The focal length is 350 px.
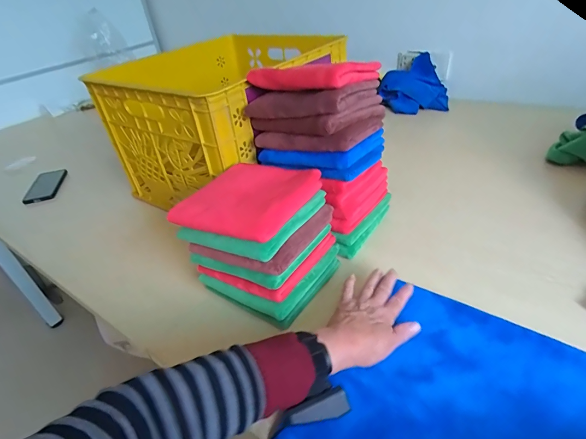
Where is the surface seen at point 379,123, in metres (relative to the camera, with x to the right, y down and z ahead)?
(0.153, -0.171, 0.622)

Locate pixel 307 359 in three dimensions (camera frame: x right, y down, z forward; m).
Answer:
(0.015, 0.149, 0.371)

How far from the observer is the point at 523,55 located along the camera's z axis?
1.174 m

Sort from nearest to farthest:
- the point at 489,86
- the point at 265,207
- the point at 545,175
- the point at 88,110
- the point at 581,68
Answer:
the point at 265,207
the point at 545,175
the point at 581,68
the point at 489,86
the point at 88,110

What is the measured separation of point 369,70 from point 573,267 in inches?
17.88

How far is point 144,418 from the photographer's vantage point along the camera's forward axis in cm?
27.9

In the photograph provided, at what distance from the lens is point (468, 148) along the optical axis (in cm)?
95.2

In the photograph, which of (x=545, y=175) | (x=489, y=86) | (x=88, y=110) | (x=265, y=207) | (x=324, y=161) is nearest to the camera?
(x=265, y=207)

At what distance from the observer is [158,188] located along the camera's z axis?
857 mm

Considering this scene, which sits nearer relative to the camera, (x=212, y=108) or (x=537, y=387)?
(x=537, y=387)

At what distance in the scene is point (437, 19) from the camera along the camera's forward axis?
1.249m

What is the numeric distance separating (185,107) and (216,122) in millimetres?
67

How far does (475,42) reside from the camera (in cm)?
122.7

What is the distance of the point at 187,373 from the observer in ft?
1.026

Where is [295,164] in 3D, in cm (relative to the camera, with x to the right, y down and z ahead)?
(0.4, -9.3, 59.3)

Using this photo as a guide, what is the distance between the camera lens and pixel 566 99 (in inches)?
44.21

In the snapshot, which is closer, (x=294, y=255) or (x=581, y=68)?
(x=294, y=255)

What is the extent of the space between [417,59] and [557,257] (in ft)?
3.240

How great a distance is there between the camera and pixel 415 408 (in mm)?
396

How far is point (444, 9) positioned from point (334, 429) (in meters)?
1.380

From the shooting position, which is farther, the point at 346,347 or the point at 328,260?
the point at 328,260

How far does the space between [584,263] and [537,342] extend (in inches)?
8.55

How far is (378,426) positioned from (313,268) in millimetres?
228
